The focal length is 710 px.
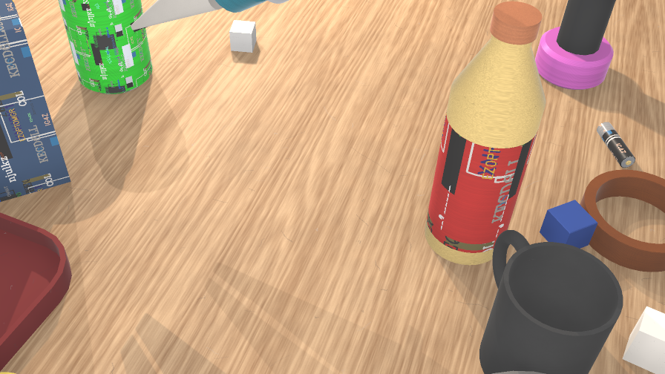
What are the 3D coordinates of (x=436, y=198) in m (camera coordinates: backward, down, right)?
(-0.547, 0.009, 0.079)

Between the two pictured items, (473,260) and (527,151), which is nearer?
(527,151)

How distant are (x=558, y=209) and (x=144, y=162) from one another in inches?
14.15

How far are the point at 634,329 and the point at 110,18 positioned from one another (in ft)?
1.67

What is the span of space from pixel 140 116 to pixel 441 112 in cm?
29.3

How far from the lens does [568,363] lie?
1.447 ft

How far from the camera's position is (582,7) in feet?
2.27

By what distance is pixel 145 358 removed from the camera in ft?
1.63

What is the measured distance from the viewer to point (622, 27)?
0.83m

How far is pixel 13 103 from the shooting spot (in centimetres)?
54.5

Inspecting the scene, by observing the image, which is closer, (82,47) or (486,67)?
(486,67)

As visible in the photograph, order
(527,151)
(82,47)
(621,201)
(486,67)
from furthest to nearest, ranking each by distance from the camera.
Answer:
(82,47) > (621,201) > (527,151) > (486,67)

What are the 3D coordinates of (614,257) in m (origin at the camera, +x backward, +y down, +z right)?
(-0.571, 0.057, 0.226)

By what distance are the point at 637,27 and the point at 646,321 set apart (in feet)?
1.51

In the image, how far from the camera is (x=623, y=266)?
0.57 m

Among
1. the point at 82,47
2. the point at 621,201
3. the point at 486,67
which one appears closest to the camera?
the point at 486,67

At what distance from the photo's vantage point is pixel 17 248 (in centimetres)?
56.0

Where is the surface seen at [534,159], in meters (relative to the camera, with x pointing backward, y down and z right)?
(-0.661, -0.026, 0.187)

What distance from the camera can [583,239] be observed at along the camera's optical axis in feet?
1.89

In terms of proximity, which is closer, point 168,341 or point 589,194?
point 168,341

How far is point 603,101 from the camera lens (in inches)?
28.65

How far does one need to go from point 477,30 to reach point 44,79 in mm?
472

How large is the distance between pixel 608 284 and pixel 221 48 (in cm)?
48.2
